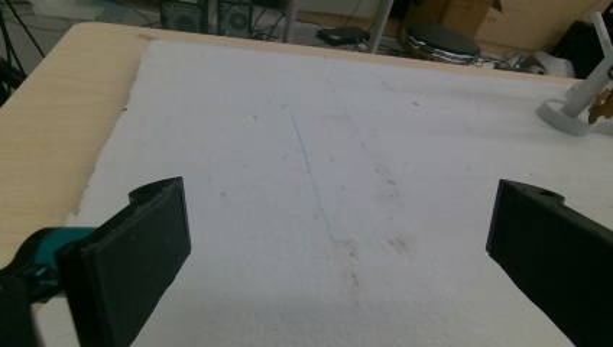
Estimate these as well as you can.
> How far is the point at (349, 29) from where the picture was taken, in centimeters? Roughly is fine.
I'd estimate 236 cm.
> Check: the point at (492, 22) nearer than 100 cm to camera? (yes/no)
no
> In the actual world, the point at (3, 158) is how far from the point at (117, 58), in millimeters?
Roughly 164 mm.
